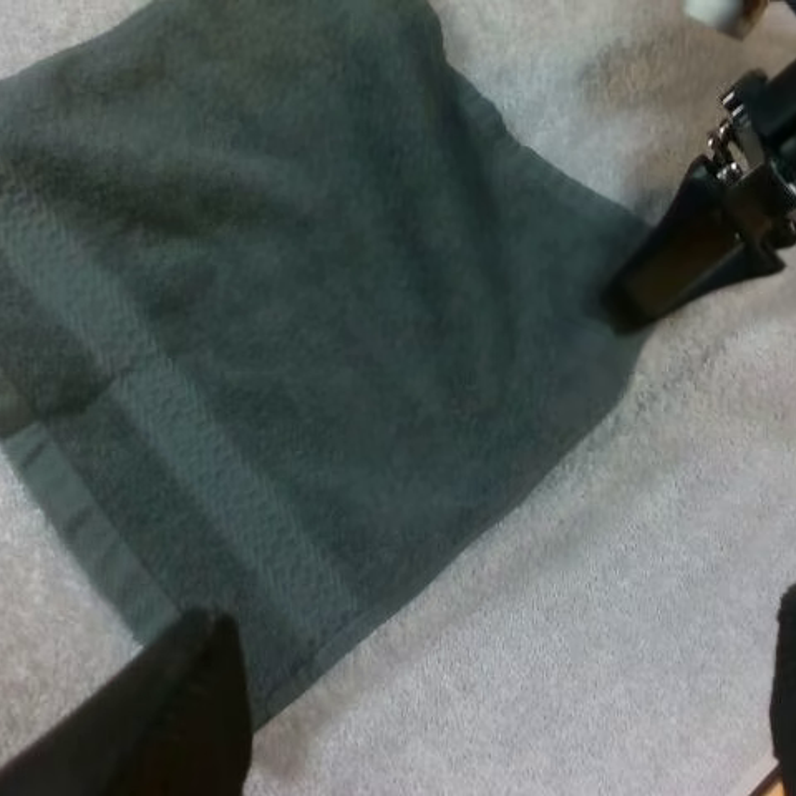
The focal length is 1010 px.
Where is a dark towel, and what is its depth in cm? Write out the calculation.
Location: (257, 289)
Endpoints: (67, 53), (478, 533)
Apparent size = √((478 - 67)² + (533 - 53)²) = 632 px
Physical size ≈ 27.9 cm
Distance from the camera = focal length · physical size / apparent size = 1010 · 27.9 / 632 = 44.6 cm
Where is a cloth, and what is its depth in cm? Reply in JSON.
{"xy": [791, 440], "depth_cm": 48.0}
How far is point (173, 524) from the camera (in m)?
0.40
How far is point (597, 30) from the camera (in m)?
0.54
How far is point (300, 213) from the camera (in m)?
0.45
